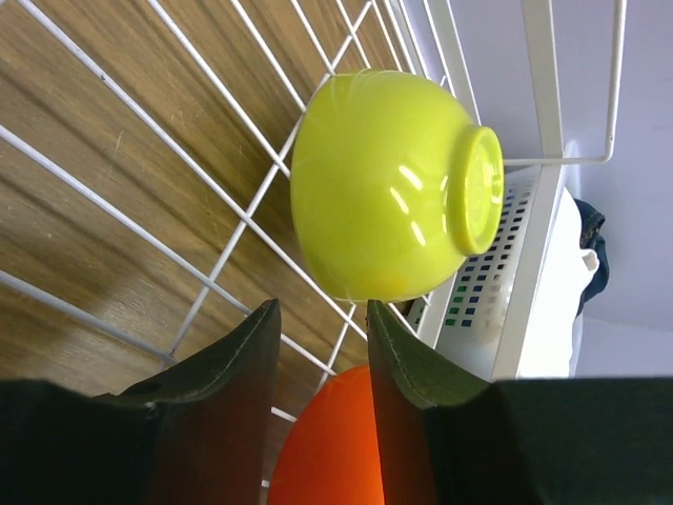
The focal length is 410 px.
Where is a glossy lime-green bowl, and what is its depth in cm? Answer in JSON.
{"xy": [384, 201], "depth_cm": 14.9}
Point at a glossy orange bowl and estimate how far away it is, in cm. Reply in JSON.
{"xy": [327, 453], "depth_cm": 17.0}
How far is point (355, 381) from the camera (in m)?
0.195
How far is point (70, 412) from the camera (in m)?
0.039
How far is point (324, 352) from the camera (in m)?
0.267
